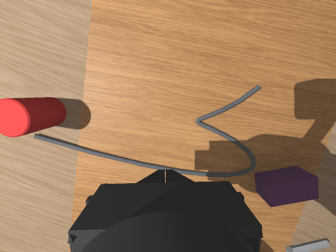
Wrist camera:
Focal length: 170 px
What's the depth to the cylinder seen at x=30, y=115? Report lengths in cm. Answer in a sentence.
In this image, the depth of the cylinder seen at x=30, y=115 is roughly 15.3 centimeters.
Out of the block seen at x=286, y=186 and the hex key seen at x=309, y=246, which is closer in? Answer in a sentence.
Comparing how far the block seen at x=286, y=186 and the hex key seen at x=309, y=246 are from the camera, the nearer is the block.
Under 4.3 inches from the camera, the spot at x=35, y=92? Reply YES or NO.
NO
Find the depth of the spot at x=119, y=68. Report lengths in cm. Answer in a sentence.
The depth of the spot at x=119, y=68 is 20.0 centimeters.
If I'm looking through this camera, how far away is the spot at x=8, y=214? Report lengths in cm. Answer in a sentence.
In this image, the depth of the spot at x=8, y=214 is roughly 23.5 centimeters.
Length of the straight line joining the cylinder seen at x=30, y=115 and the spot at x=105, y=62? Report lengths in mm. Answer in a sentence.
From the cylinder seen at x=30, y=115 to the spot at x=105, y=62 it is 95 millimeters.
